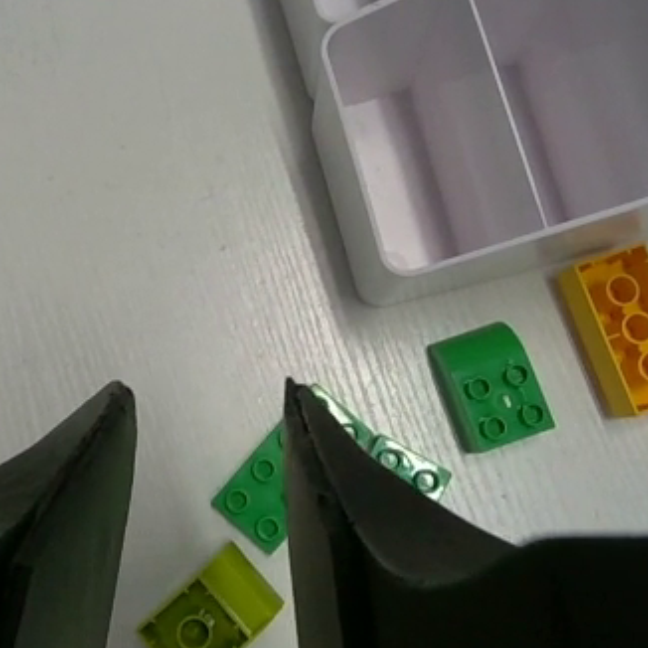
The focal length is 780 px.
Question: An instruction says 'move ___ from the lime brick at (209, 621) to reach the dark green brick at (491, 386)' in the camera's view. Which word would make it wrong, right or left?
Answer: left

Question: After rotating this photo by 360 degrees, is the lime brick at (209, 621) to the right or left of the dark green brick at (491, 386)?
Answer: left

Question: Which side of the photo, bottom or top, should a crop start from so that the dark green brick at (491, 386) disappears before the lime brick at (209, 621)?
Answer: top

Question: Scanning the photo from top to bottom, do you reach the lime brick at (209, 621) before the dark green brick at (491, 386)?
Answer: no

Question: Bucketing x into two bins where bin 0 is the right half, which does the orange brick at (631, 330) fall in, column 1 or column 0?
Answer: column 0

